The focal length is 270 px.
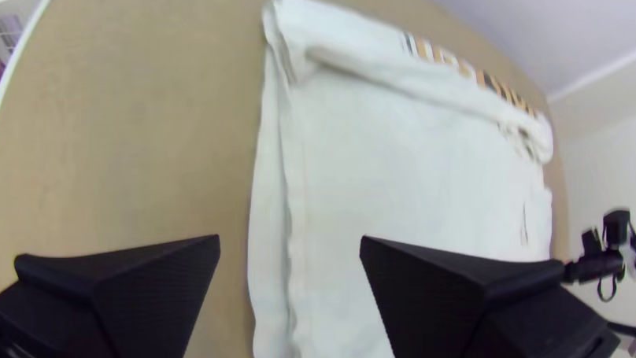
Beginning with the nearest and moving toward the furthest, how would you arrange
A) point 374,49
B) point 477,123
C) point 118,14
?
1. point 118,14
2. point 374,49
3. point 477,123

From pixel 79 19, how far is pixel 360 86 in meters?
0.316

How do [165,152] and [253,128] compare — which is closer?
[165,152]

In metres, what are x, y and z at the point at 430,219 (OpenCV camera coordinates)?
(0.123, 0.045, 0.277)

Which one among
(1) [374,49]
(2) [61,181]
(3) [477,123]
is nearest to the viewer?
(2) [61,181]

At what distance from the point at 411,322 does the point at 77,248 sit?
219 mm

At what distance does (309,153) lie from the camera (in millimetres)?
235

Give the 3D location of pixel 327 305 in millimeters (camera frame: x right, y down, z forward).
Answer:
(10, 107, 213)

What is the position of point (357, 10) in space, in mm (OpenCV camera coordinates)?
(58, -222, 309)

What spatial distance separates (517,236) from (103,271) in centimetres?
51.8

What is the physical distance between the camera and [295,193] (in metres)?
0.222

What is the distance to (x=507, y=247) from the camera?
34.2 centimetres

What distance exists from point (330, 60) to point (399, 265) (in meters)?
0.229

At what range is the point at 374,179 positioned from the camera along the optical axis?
257 millimetres

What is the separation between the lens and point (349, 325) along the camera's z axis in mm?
218

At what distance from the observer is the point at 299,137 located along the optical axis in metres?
0.234

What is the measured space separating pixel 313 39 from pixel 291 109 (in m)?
0.079

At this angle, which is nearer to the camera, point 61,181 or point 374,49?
point 61,181

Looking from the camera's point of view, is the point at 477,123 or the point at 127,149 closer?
the point at 127,149

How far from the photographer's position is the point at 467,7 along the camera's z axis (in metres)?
0.484

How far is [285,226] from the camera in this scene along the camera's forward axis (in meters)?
0.213

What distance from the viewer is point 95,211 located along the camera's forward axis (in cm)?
15.2

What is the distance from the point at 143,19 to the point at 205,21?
0.066m
